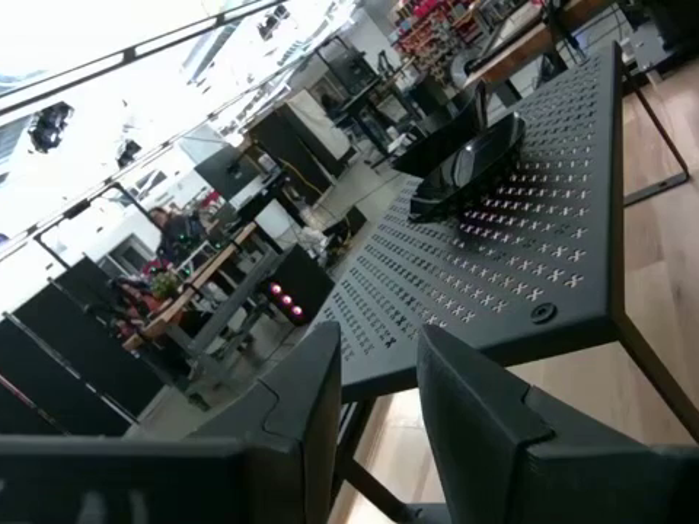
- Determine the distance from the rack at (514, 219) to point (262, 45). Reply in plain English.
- Straight line: 366 centimeters.
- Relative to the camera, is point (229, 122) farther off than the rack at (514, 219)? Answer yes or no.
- Yes
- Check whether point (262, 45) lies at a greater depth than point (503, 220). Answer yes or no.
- Yes
